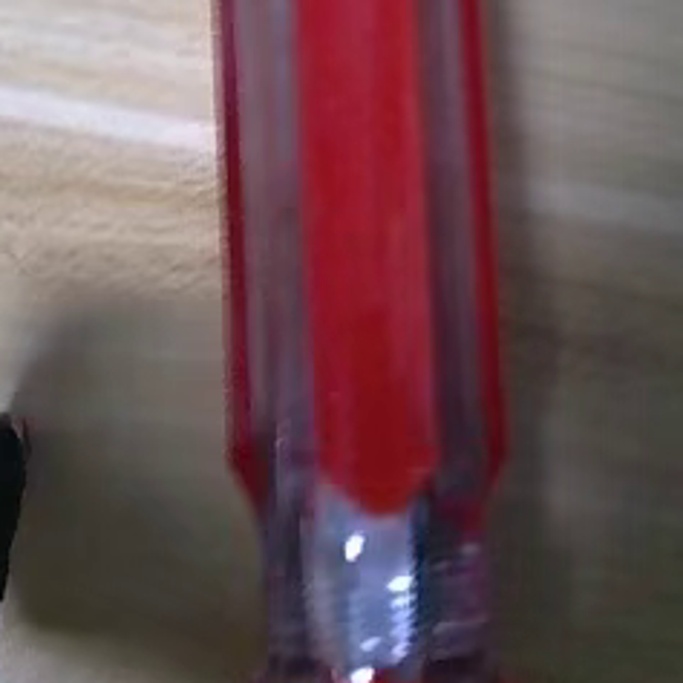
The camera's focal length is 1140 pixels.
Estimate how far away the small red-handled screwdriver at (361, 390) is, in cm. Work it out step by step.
Actual span: about 2.3 cm
Opposite edges: (229, 397), (500, 384)
Span in the image = sqrt((500 - 229)^2 + (397 - 384)^2) = 271 px
Distance from the camera = focal length * actual span / span in the image = 1140 * 2.3 / 271 = 9.7 cm
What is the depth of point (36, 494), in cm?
10.6
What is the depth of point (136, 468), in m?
0.11
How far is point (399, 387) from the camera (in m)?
0.09
